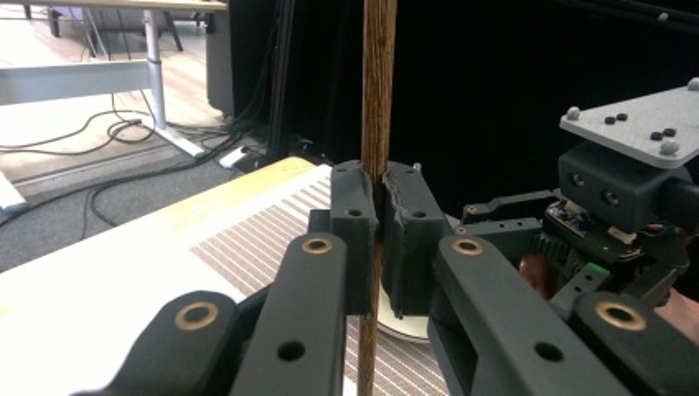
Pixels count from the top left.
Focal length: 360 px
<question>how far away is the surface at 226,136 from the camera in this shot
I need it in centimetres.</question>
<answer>211.6 cm</answer>
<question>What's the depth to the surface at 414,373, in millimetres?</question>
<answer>357 mm</answer>
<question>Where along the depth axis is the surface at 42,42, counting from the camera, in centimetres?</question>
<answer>286.4 cm</answer>
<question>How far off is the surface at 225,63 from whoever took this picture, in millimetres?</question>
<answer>1837 mm</answer>
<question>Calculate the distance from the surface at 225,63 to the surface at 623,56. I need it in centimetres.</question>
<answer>166.6 cm</answer>
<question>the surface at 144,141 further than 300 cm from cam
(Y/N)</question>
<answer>N</answer>
